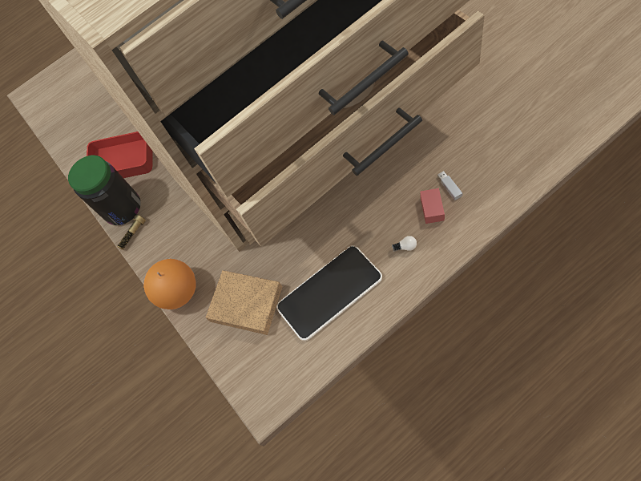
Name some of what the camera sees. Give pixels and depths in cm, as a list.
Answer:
- USB stick (449, 185): 91.6 cm
- block (432, 205): 89.4 cm
- bulb (405, 244): 87.7 cm
- tray (124, 153): 106.0 cm

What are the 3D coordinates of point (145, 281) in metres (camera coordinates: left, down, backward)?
(0.258, 0.061, -0.878)

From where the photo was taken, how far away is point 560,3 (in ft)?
3.414

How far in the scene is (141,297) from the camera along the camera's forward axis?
67.52 inches

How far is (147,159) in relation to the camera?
3.363 feet

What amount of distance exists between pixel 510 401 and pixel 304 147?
91.1 centimetres

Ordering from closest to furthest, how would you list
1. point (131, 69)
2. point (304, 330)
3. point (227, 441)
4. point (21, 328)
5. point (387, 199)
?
point (131, 69) → point (304, 330) → point (387, 199) → point (227, 441) → point (21, 328)

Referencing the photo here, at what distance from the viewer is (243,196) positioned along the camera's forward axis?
0.833 m

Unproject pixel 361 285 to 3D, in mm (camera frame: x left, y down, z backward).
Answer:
(-60, 66, -873)

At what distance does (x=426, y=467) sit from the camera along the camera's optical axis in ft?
4.583

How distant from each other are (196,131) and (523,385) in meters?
1.059

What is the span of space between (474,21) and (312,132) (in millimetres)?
263

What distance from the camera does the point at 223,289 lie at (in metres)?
0.894

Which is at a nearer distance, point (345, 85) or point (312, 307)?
point (345, 85)

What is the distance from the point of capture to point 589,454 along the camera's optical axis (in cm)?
135.1

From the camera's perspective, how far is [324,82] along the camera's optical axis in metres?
0.681

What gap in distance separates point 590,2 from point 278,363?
0.810 m

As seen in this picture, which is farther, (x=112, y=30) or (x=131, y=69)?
(x=131, y=69)
